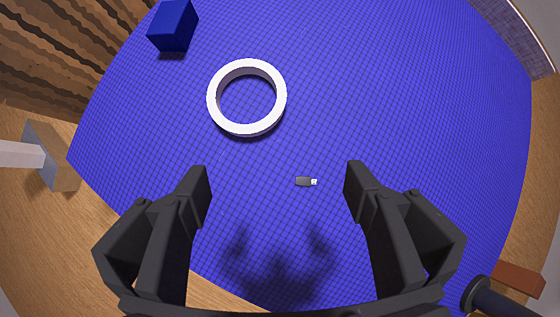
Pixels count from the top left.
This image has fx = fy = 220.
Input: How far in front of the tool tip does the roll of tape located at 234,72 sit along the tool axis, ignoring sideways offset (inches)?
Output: I'd say 7.7 in.
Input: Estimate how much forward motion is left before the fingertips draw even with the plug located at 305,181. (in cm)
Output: The plug located at 305,181: 12.8 cm.
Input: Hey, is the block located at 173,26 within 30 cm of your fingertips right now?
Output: Yes.
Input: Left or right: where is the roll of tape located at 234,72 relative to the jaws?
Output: Left for the roll of tape located at 234,72.
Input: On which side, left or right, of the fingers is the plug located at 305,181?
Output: Confirmed: right.
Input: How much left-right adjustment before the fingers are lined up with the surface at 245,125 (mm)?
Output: 34 mm to the left, approximately.
